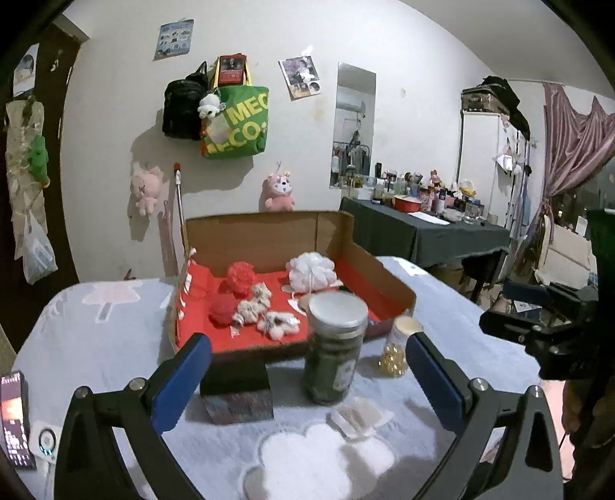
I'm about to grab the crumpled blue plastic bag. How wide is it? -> I don't see a crumpled blue plastic bag.
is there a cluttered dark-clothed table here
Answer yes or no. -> yes
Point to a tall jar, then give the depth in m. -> (334, 346), 0.203 metres
